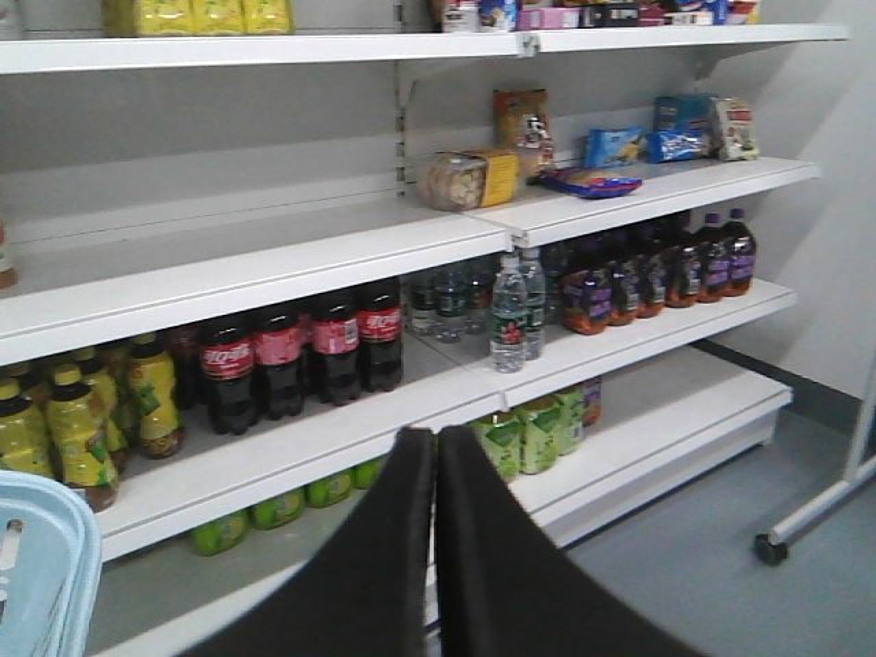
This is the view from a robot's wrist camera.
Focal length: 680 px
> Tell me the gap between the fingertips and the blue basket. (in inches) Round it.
14 in
